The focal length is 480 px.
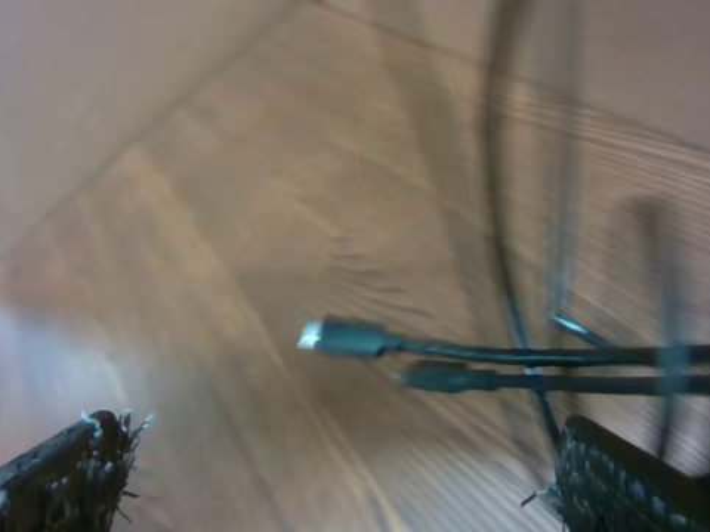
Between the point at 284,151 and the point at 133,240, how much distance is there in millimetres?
239

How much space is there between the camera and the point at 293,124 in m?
0.64

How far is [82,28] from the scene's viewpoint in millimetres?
671

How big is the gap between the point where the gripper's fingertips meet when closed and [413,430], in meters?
0.29

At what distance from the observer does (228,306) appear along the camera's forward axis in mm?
511

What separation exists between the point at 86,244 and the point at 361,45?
48.9 centimetres

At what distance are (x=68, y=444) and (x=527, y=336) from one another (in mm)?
347

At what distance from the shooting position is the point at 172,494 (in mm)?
419

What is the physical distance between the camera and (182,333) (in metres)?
0.52

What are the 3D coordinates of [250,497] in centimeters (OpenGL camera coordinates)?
(-8.5, -18.9, -39.0)

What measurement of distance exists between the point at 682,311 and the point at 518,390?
12.7 cm

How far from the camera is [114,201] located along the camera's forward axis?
2.361 feet

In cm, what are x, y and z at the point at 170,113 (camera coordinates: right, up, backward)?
(-31.0, 25.8, -79.9)

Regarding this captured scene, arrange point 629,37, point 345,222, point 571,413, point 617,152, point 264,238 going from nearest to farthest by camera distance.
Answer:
point 571,413 → point 629,37 → point 617,152 → point 345,222 → point 264,238

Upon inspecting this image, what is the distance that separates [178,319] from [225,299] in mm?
62

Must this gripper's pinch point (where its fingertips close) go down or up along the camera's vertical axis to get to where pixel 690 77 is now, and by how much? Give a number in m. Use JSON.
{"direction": "up", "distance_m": 0.177}

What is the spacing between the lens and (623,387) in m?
0.33

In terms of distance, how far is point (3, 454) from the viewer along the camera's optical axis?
529 millimetres

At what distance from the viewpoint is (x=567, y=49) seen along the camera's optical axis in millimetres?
440

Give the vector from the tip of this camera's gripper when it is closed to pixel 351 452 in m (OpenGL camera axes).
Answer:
(-0.002, -0.113, -0.282)

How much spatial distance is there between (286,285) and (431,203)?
169 millimetres

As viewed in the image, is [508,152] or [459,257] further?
[508,152]

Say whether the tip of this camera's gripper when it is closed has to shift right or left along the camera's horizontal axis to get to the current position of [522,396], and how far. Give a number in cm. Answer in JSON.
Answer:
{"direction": "right", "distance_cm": 12.3}

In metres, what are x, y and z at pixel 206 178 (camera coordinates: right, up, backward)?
(-0.204, 0.121, -0.654)

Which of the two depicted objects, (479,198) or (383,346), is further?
(479,198)

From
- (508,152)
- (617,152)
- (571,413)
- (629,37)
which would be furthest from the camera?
(508,152)

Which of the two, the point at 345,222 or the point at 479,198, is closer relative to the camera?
the point at 479,198
